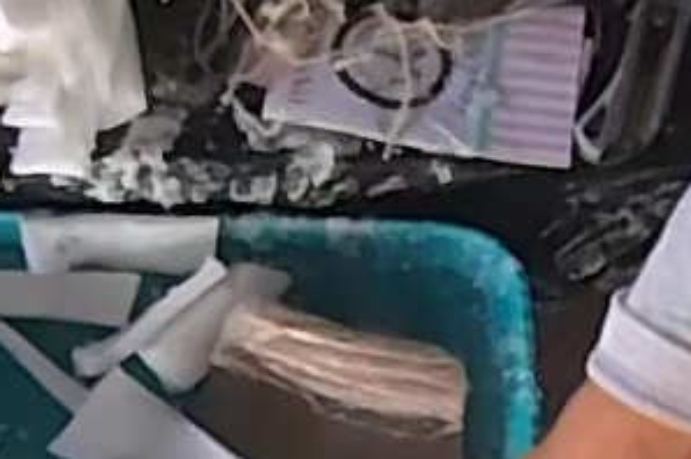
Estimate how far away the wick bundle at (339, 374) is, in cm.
61.6
